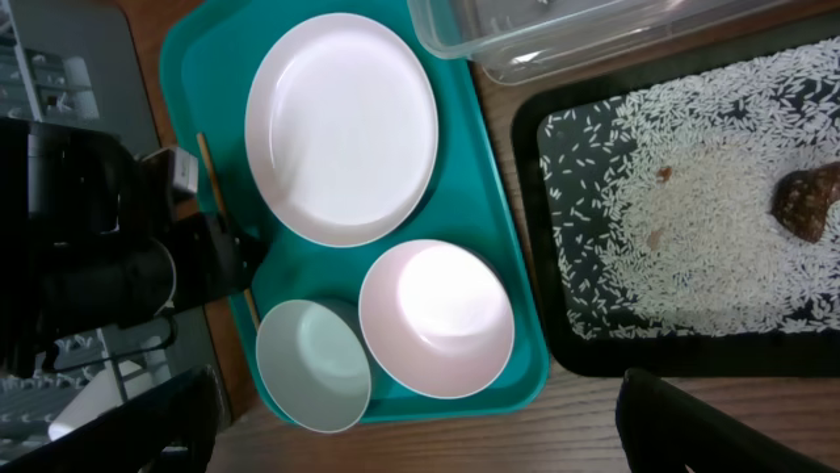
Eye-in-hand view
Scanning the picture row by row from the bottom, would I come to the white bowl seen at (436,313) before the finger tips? No.
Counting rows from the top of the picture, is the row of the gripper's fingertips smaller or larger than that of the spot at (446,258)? The row number is larger for the gripper's fingertips.
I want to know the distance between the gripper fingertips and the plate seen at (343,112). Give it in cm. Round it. Distance is 30 cm.
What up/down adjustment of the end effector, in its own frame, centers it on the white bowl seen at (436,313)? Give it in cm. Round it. Move 13 cm down.
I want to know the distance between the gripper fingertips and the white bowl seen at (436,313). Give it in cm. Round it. Distance is 26 cm.
